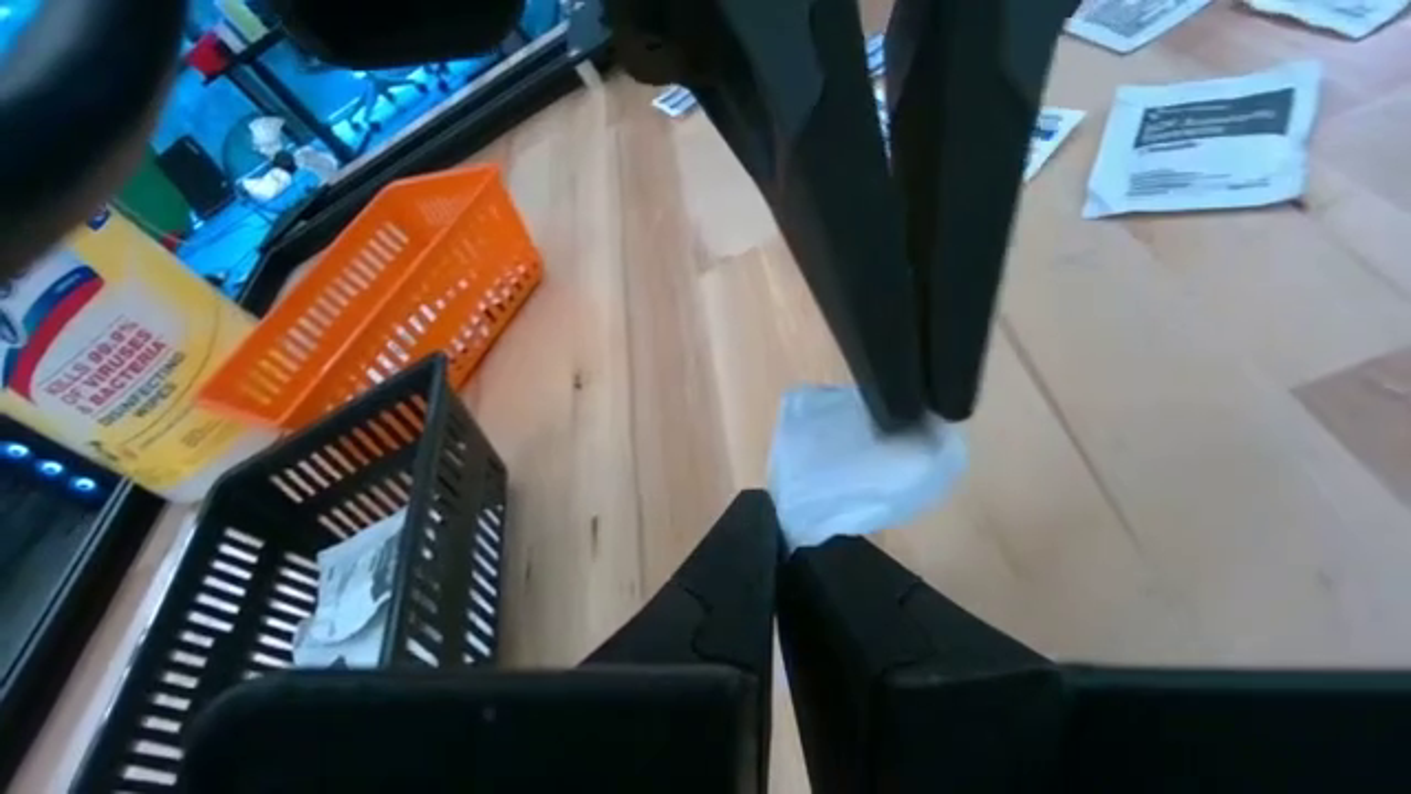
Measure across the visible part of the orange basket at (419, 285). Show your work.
Physical size ≈ 13.7 cm
Edges: (293, 429), (505, 194)
Size in pixels = sqrt((505 - 293)^2 + (429 - 194)^2) = 316 px
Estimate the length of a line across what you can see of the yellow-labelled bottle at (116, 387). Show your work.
Physical size ≈ 10.3 cm
Edges: (69, 447), (201, 281)
Size in pixels = sqrt((201 - 69)^2 + (447 - 281)^2) = 212 px
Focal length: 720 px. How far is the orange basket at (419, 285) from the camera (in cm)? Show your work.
Distance = focal length * physical size / size in pixels = 720 * 13.7 / 316 = 31.2 cm
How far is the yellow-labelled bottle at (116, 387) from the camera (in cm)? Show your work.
Distance = focal length * physical size / size in pixels = 720 * 10.3 / 212 = 35.0 cm
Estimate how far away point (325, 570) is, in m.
0.276
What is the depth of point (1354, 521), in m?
0.135
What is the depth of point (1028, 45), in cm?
8.7
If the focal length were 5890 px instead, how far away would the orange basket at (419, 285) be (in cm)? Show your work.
Distance = focal length * physical size / size in pixels = 5890 * 13.7 / 316 = 255.4 cm
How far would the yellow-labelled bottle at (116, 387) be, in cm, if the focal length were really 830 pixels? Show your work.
Distance = focal length * physical size / size in pixels = 830 * 10.3 / 212 = 40.3 cm
